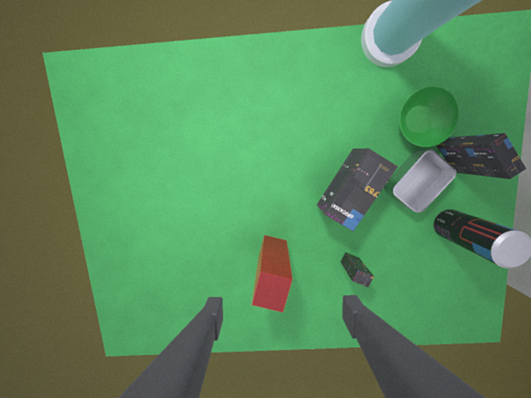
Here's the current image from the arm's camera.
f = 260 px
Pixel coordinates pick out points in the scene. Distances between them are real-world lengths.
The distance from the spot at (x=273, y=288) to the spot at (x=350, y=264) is 0.173 m.
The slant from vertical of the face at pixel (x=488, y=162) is 0°.
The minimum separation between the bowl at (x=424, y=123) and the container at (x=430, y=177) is 0.006 m.
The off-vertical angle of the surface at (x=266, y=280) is 90°.
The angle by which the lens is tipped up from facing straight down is 11°.
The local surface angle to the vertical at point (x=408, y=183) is 90°.
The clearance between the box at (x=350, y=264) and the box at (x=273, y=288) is 0.110 m.
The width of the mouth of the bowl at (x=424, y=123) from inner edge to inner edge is 0.090 m.
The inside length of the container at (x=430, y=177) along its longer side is 0.087 m.
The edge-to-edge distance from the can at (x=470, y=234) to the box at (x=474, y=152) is 0.065 m.
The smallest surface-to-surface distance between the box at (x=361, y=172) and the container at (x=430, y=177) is 0.032 m.
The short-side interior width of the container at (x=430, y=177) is 0.061 m.
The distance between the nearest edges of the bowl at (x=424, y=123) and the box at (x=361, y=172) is 0.052 m.
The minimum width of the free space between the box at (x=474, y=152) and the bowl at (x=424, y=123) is 0.010 m.
